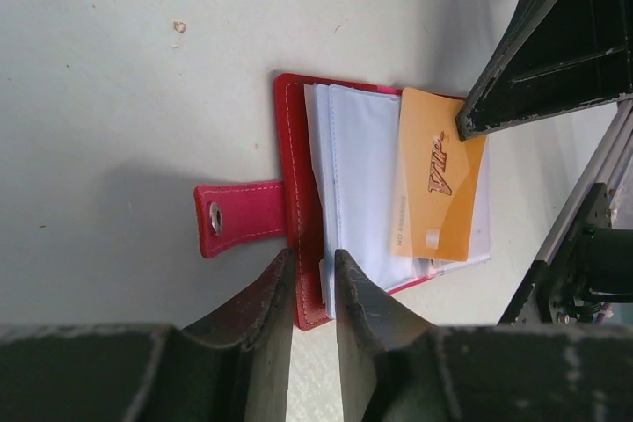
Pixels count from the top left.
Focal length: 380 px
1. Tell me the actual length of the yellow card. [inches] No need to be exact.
3 inches
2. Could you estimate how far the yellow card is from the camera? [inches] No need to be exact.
8 inches
